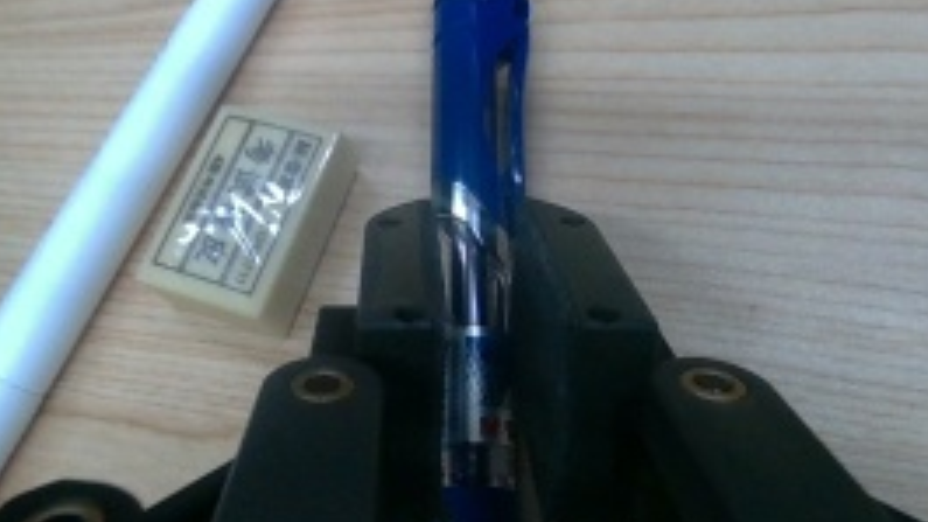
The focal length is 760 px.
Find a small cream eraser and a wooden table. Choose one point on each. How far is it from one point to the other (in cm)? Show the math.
Small cream eraser: at (250, 222), depth: about 11.4 cm
Wooden table: at (849, 78), depth: about 11.8 cm
Gap across the image: about 9.5 cm
Depth gap = 11.8 - 11.4 = 0.4 cm
Straight-line distance = sqrt(gap across the image^2 + depth gap^2) = sqrt(9.5^2 + 0.4^2) = 9.5 cm
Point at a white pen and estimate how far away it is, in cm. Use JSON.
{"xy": [127, 183], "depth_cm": 12.5}
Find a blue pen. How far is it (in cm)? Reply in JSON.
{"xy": [478, 148], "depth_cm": 9.7}
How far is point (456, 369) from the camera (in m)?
0.087
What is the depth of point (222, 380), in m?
0.118
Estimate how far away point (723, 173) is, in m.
0.116
